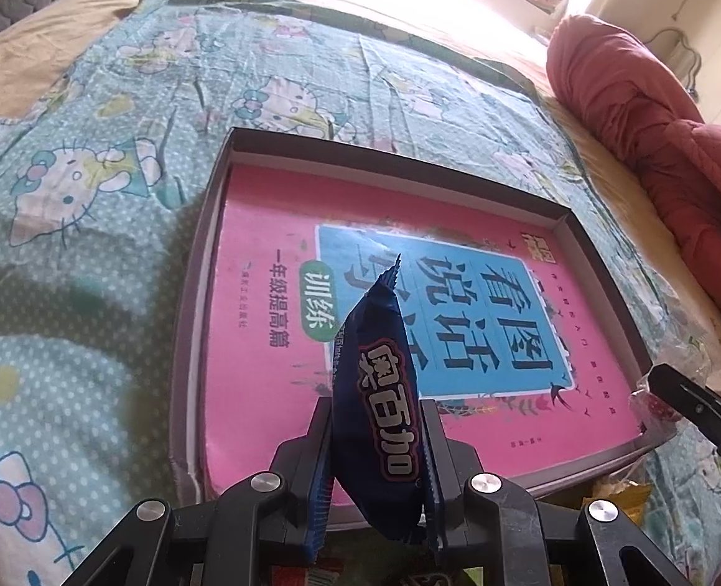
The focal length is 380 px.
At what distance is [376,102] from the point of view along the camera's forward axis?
1.188 feet

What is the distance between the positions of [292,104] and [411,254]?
18.6cm

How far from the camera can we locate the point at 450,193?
29.0cm

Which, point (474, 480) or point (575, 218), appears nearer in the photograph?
point (474, 480)

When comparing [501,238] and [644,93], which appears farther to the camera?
[644,93]

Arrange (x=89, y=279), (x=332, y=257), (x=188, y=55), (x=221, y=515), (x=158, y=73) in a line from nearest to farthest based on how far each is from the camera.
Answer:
(x=221, y=515) → (x=89, y=279) → (x=332, y=257) → (x=158, y=73) → (x=188, y=55)

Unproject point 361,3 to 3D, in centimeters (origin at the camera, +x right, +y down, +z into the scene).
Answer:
(-0.6, -58.8, 61.7)

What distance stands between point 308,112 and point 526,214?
214mm

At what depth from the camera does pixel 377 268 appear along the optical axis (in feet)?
0.747

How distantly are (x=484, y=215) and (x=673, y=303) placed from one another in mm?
301

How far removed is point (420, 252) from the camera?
24.8 cm

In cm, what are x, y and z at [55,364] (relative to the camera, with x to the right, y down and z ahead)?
(-14.0, 3.0, 13.2)

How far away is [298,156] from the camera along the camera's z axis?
247 mm

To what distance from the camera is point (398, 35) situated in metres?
0.507

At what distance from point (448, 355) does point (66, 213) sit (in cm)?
23.2

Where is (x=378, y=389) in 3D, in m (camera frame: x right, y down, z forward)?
(0.004, 0.022, 0.086)

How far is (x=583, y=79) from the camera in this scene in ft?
1.973

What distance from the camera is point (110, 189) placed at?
0.190 metres

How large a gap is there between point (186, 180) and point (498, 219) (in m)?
0.244

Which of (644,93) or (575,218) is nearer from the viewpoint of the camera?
(575,218)

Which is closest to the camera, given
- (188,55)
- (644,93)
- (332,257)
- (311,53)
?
(332,257)

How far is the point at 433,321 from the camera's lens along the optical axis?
0.217 meters

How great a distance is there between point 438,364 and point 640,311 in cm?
29.0
